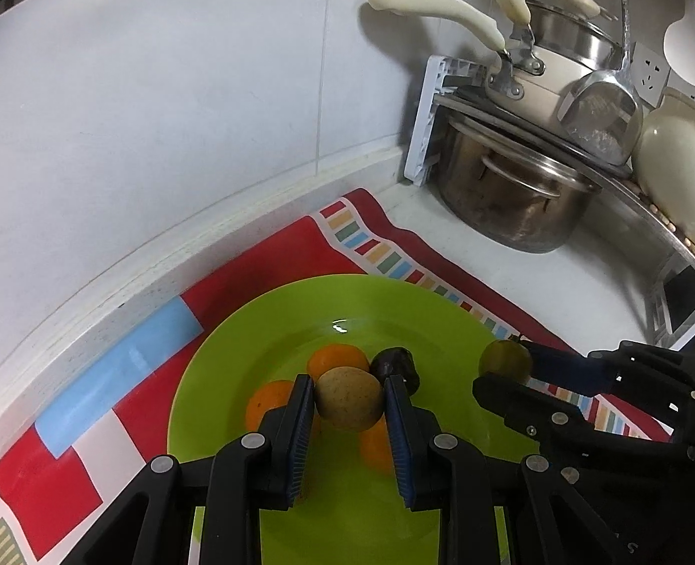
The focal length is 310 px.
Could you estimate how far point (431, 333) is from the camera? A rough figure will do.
roughly 0.20 m

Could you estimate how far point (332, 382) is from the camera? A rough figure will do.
roughly 0.11 m

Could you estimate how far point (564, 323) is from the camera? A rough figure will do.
roughly 0.24 m

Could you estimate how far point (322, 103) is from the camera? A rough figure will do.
roughly 0.22 m

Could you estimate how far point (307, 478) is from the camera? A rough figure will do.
roughly 0.14 m

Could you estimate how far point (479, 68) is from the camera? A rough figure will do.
roughly 0.30 m

